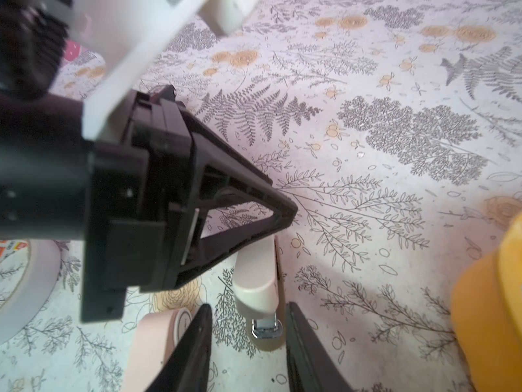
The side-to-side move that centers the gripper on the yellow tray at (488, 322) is 10.3 cm right.
